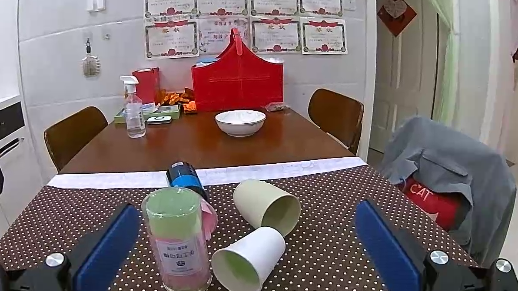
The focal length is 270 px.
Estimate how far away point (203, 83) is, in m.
1.172
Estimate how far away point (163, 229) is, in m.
0.258
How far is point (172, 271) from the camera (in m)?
0.273
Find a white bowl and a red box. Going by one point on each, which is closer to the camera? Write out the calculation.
White bowl: pixel (231, 126), depth ≈ 84.0 cm
Red box: pixel (241, 81), depth ≈ 118.8 cm
Depths: 84.0 < 118.8
Closer to the camera: white bowl
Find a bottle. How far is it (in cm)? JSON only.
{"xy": [132, 102], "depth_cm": 86.8}
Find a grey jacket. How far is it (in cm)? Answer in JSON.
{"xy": [449, 161], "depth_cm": 59.0}
